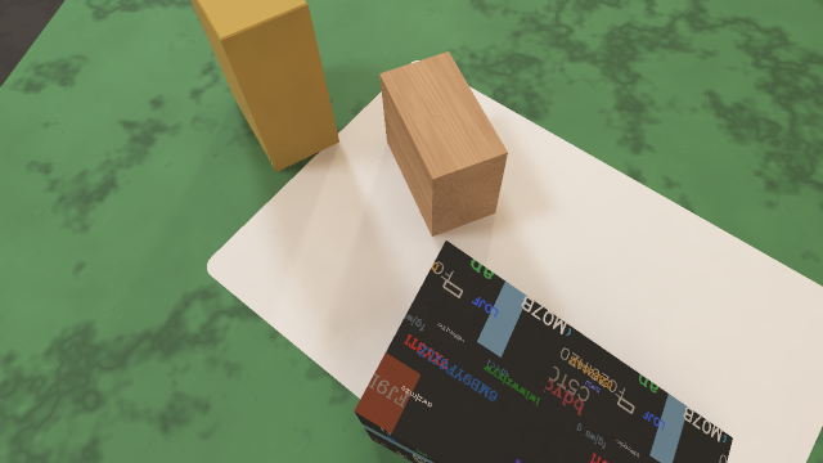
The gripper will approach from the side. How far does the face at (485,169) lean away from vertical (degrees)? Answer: 0°.
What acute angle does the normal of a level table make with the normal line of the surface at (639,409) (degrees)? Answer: 26°.
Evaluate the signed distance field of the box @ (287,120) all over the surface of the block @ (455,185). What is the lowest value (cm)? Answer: 3.1 centimetres.
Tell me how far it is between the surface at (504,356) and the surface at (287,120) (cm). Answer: 18.6 centimetres.
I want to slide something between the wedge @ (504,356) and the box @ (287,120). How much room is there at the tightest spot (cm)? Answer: 13.0 centimetres.
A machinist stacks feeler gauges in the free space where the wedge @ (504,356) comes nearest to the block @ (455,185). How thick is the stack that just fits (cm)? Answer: 4.2 centimetres.
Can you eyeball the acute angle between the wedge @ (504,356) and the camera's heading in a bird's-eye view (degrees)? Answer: 60°.
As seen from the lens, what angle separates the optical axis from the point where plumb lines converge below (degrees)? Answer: 28°.
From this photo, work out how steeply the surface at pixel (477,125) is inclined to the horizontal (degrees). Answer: 0°.
